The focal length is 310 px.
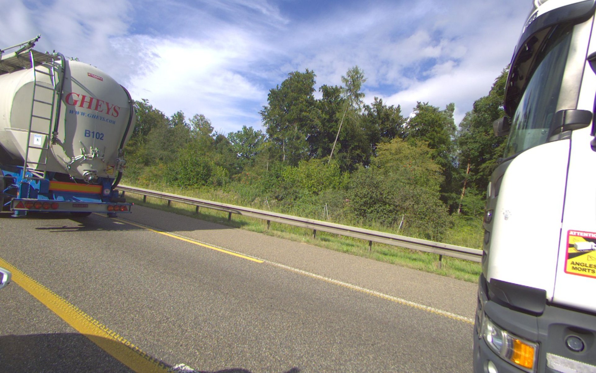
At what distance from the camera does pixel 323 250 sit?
8.78 m

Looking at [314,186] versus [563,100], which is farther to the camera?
[314,186]

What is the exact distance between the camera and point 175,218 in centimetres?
1170

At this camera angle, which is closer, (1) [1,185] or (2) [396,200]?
(1) [1,185]

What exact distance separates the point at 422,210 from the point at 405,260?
7.34 meters

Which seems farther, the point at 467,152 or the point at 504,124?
the point at 467,152

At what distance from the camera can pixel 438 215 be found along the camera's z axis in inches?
604

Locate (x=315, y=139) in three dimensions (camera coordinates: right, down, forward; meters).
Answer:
(3.14, -10.59, 60.80)

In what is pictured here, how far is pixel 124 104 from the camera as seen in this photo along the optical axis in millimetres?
7479

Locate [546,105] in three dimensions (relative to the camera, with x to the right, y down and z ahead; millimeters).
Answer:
(1489, -520, 1847)

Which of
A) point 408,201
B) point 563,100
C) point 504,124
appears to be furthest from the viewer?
point 408,201

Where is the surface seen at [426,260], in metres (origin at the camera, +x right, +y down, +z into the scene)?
(3.88, 1.93, 9.38)

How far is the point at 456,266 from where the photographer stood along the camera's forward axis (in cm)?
931

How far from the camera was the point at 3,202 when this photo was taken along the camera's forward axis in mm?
6957

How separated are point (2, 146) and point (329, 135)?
221ft

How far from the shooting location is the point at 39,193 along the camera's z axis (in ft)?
21.5

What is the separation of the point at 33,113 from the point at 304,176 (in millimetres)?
18435

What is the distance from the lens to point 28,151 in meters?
6.39

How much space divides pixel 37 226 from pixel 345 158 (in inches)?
2414

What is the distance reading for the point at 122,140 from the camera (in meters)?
7.59

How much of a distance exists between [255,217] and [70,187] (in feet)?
19.0

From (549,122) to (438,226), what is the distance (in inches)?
570

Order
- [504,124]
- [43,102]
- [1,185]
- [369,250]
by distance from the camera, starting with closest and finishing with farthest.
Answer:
[504,124] → [43,102] → [1,185] → [369,250]
